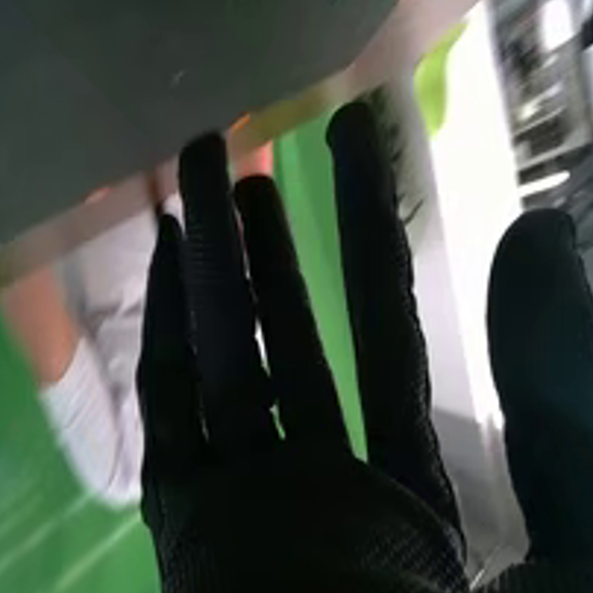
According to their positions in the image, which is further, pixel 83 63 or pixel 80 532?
pixel 80 532

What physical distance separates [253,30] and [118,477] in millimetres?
739

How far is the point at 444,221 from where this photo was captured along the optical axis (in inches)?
88.30

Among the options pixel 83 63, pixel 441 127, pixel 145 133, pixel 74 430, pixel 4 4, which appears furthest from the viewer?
pixel 441 127

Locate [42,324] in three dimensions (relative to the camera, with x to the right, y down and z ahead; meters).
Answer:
(-0.479, 0.029, 0.625)

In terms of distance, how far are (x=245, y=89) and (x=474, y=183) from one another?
2421 mm

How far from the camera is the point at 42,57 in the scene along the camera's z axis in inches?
5.73

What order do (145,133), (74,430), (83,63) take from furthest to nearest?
(74,430) → (145,133) → (83,63)

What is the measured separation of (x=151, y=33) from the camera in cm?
17.3

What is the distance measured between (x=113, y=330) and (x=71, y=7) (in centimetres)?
68.2

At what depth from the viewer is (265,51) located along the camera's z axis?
0.858 feet

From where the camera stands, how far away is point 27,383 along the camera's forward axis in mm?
1106

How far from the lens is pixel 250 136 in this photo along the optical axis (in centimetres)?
43.3

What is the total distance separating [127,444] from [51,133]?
665 millimetres

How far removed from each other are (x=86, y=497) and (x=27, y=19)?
1.32m

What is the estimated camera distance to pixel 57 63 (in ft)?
0.50

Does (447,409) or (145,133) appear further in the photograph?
(447,409)

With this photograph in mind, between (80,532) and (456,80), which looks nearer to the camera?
(80,532)

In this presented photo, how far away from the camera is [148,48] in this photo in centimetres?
18.1

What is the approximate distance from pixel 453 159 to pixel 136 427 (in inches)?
86.27

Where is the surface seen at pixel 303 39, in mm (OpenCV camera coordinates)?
(6, -126, 285)

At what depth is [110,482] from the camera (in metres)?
0.76

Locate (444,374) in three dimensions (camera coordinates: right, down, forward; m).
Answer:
(1.120, 0.330, 2.495)
